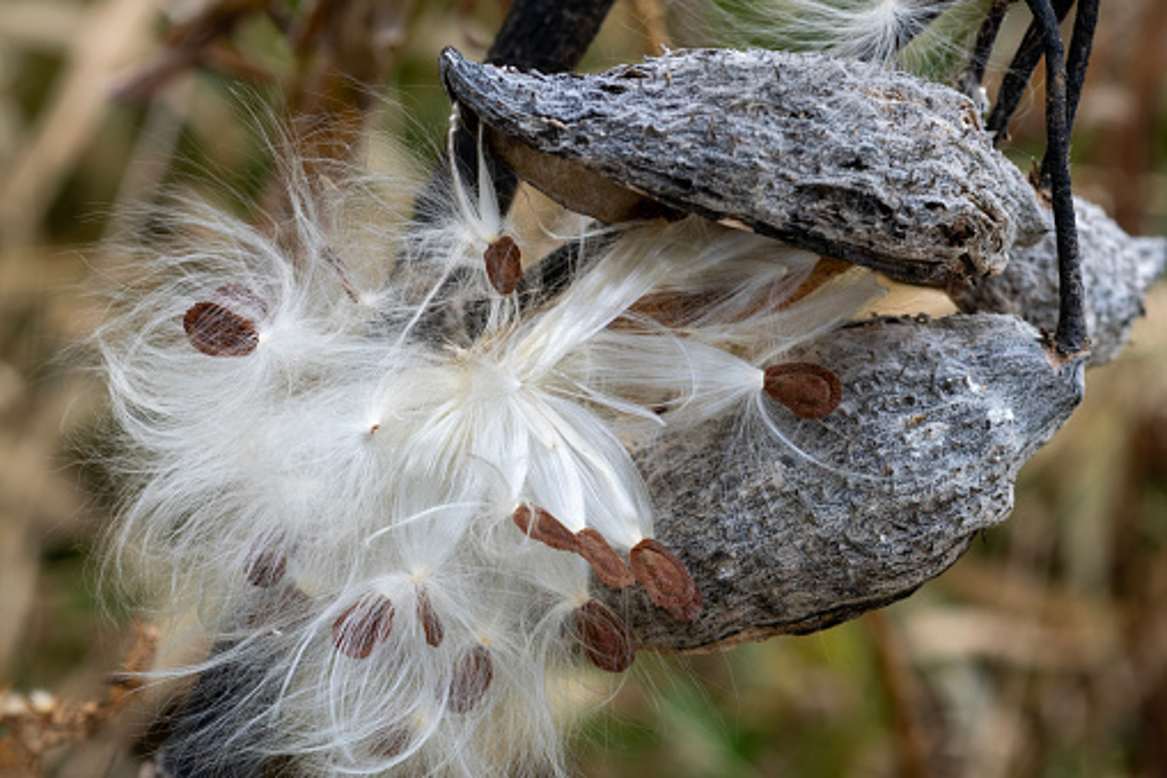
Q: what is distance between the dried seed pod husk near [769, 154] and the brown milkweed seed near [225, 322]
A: 6.9 cm
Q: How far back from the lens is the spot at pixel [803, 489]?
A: 19.4 cm
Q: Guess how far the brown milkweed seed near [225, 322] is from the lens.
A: 20.5 cm
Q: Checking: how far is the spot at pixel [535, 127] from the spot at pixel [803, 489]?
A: 5.1 cm
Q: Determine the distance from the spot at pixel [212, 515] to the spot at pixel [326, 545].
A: 1.9 cm
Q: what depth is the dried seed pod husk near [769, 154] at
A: 18.3 cm
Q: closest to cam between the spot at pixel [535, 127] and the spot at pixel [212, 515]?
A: the spot at pixel [535, 127]
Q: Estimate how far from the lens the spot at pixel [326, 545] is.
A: 20.6 cm
